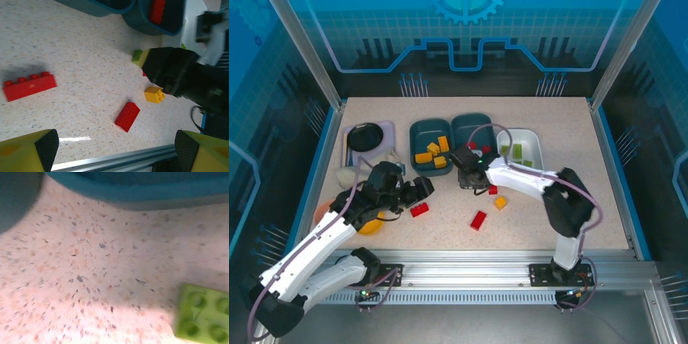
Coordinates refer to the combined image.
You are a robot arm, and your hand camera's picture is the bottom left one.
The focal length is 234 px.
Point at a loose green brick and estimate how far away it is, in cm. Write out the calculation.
Position in the image: (209, 315)
Opposite edges: (200, 343), (212, 289)
Apparent size = √((212 - 200)² + (343 - 289)²) = 55 px
Actual size ≈ 3.1 cm
Depth = focal length × actual size / apparent size = 234 × 3.1 / 55 = 13.2 cm
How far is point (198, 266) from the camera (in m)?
0.15
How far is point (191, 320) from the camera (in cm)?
13.1
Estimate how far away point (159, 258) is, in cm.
14.9
